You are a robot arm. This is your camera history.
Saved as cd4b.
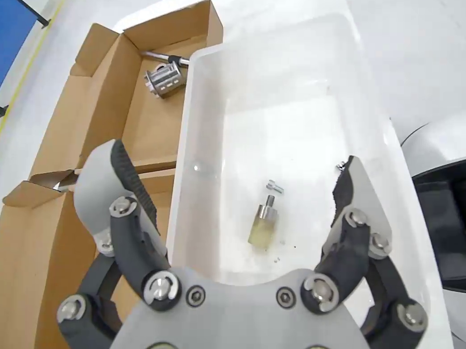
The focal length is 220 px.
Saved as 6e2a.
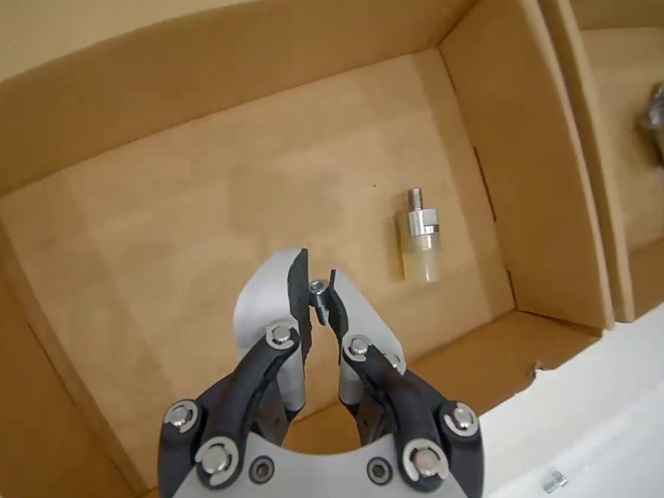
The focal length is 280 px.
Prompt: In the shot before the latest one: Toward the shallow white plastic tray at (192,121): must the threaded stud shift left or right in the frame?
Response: Left.

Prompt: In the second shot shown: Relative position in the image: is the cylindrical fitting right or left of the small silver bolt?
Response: Right.

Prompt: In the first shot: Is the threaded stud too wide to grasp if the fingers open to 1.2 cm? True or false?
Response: True.

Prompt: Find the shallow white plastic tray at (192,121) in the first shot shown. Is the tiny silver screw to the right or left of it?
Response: Right.

